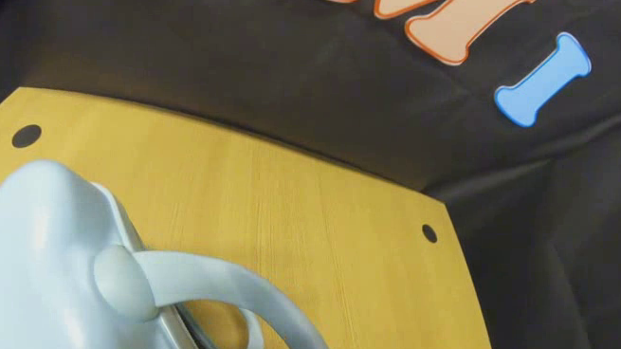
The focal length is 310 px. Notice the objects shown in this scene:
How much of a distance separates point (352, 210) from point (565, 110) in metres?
0.501

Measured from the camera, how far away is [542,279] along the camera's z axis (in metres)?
0.556

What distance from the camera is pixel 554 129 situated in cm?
48.0

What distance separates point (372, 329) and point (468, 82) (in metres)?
0.496

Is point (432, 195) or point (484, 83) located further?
point (432, 195)

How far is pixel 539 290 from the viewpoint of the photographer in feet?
1.815

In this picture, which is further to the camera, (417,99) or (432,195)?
(432,195)

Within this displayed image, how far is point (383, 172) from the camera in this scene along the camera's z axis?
619mm

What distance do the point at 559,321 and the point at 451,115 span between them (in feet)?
2.130

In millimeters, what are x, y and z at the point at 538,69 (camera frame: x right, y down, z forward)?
(393, -253, 413)

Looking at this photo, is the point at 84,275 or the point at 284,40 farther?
the point at 284,40

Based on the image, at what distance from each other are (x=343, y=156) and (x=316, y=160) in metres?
0.057

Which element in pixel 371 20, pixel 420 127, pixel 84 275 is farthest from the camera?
pixel 420 127

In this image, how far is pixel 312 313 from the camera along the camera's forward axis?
34.0cm

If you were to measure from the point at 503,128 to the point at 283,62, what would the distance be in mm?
428

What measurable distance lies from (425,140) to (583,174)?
1.294 ft

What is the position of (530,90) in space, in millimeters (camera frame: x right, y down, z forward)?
(388, -208, 439)

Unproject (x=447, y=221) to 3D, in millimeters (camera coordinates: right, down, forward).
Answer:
(334, 120, 681)

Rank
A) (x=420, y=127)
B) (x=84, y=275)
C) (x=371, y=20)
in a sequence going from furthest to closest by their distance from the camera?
1. (x=420, y=127)
2. (x=371, y=20)
3. (x=84, y=275)

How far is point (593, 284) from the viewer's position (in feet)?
1.609

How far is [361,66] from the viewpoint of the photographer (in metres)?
0.450

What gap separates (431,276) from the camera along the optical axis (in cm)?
51.2

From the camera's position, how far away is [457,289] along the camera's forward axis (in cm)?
52.7
